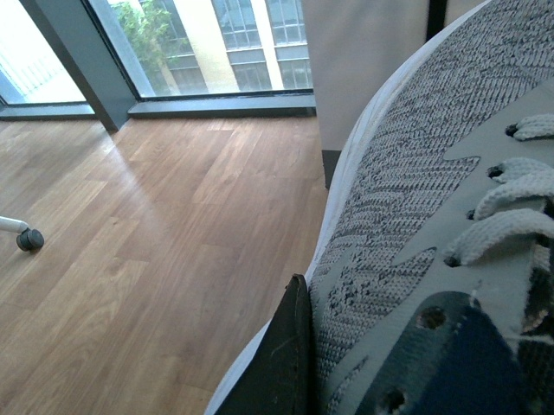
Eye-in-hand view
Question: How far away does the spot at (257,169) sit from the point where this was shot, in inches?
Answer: Around 39.2 in.

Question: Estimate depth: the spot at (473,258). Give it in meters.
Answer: About 0.064 m from the camera.

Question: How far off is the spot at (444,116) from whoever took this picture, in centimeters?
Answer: It's about 9.8 cm away.

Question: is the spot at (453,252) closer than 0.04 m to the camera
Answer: No

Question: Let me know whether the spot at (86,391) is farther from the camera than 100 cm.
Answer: No

